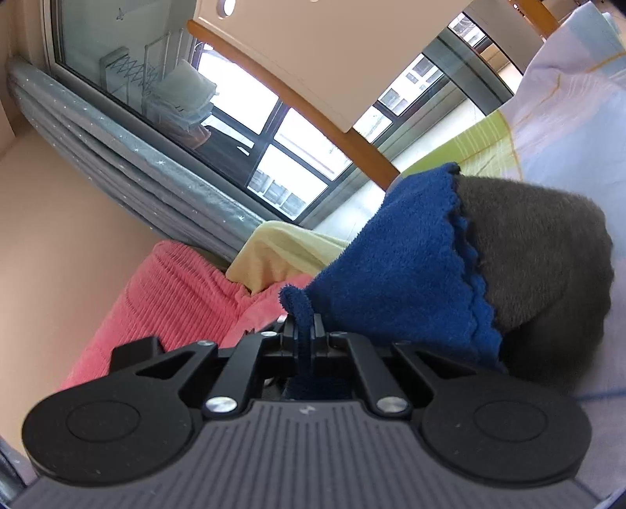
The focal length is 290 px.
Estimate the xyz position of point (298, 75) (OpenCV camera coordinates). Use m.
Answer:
(-0.012, -0.271, 0.394)

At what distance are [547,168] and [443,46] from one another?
49.3 cm

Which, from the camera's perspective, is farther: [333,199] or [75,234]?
[333,199]

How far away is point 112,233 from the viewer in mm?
1134

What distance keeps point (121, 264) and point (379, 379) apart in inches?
52.40

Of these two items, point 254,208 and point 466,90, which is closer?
point 466,90

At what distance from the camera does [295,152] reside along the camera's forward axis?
117.15 inches

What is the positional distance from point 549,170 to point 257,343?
0.824 ft

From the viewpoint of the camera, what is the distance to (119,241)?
113.4cm

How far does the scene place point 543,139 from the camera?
0.632 ft

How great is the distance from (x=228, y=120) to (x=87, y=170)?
1894 millimetres

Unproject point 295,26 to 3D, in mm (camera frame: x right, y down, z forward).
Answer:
(-14, -322, 328)

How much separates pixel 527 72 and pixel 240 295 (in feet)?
3.355

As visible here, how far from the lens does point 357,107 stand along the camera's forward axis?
15.48 inches

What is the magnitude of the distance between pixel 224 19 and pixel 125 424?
0.537m

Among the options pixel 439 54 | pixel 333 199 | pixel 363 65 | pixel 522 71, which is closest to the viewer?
pixel 363 65

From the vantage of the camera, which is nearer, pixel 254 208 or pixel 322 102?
pixel 322 102

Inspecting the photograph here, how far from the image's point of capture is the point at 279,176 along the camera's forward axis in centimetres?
323.4

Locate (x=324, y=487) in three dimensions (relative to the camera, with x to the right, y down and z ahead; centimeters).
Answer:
(0.3, 3.7, 3.4)

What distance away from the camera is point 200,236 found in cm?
106.0

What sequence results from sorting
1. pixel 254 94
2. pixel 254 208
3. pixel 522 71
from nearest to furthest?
pixel 522 71
pixel 254 208
pixel 254 94

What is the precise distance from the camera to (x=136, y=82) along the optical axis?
1617 millimetres

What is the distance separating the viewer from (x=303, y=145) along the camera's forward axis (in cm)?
289.0
